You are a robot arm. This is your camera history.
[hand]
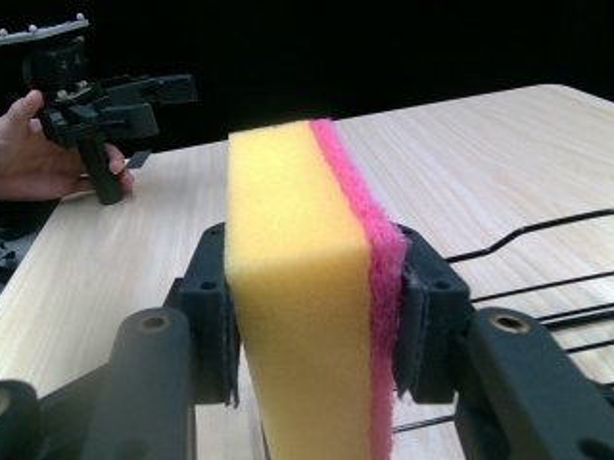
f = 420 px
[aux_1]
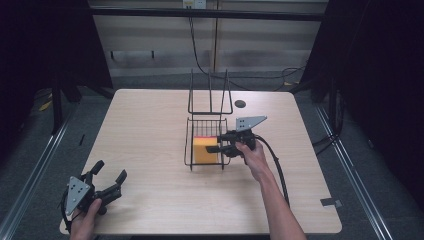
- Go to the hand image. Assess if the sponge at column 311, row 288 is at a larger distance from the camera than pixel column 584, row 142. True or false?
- false
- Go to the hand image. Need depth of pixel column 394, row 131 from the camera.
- I'd estimate 0.467 m.
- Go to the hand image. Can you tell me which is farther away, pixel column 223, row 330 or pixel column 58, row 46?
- Pixel column 58, row 46 is the farther one.
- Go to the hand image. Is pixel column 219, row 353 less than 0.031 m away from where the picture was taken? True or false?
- false
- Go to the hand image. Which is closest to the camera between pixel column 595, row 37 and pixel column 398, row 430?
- Closer: pixel column 398, row 430
